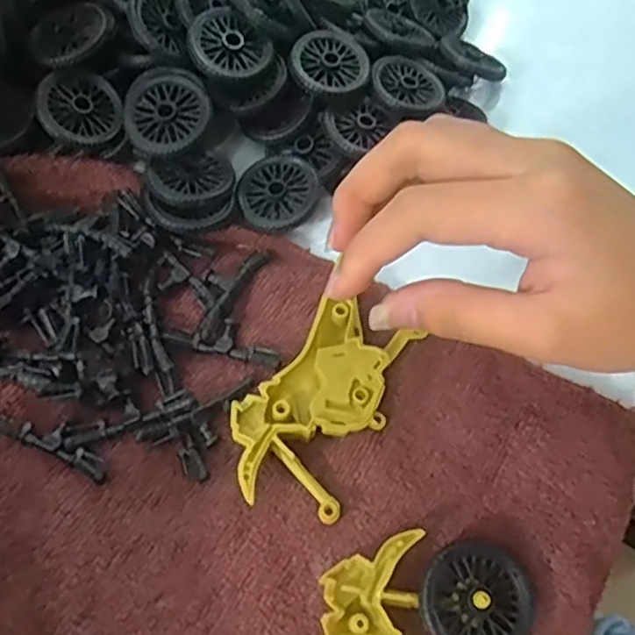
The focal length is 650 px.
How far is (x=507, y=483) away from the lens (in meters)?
0.25

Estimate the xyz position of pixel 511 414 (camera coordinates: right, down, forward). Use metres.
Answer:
(0.076, 0.038, 0.255)

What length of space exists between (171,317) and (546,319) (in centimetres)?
14.9

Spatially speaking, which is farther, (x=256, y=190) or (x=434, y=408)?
(x=256, y=190)

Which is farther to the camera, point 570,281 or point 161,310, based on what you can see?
point 161,310

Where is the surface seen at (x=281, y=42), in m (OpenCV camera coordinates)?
(-0.016, -0.127, 0.302)

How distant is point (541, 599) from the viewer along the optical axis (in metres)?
0.23

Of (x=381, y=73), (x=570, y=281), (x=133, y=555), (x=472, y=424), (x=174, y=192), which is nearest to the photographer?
(x=570, y=281)

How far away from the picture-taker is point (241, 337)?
0.27 metres

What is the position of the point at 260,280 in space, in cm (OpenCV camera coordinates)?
(-2.4, -1.6, 27.9)

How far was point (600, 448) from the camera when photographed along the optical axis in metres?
0.25

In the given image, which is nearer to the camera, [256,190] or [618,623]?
[256,190]

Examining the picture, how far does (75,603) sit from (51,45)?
23.3 cm

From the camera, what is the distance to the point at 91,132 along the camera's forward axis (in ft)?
0.96

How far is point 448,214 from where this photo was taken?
0.645 ft

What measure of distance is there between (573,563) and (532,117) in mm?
227

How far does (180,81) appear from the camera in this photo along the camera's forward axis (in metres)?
0.29

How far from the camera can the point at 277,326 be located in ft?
0.89

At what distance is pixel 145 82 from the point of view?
292 millimetres

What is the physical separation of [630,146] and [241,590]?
290 millimetres

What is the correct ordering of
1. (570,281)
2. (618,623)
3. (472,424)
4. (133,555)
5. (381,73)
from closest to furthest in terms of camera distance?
(570,281) < (133,555) < (472,424) < (381,73) < (618,623)

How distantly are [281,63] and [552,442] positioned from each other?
20.2 centimetres

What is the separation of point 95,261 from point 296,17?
0.15 metres
